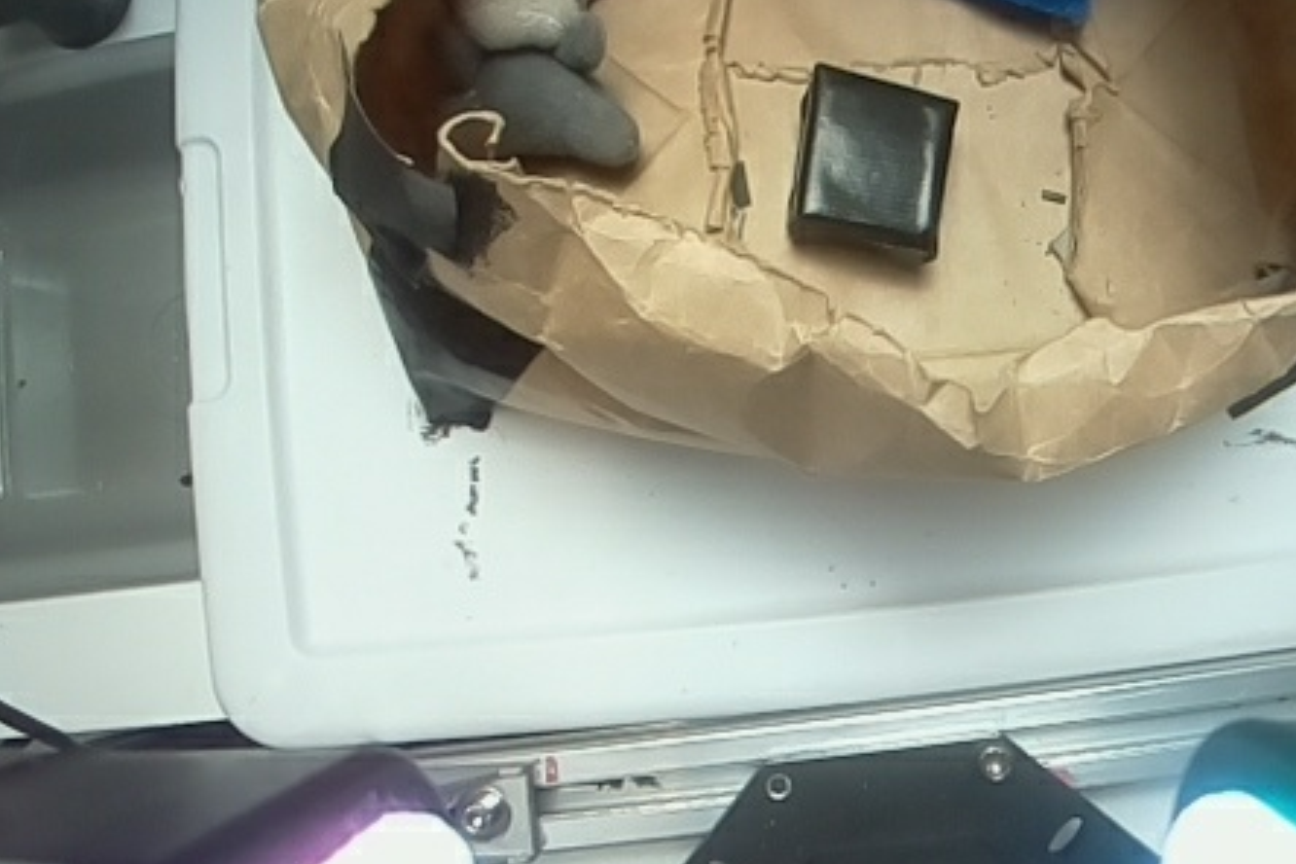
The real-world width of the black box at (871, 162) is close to 4.2cm.
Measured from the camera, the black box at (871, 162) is 27.0cm away.
